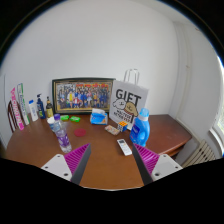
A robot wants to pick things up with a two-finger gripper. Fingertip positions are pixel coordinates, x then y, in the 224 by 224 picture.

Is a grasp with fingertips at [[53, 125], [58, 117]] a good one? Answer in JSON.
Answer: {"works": true}

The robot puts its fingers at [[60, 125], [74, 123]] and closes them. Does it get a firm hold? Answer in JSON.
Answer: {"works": false, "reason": "misses"}

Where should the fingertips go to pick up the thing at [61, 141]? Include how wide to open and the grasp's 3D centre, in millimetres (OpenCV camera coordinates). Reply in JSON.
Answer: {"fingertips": [[51, 122], [63, 120]], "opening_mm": 67, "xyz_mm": [-254, 45, 343]}

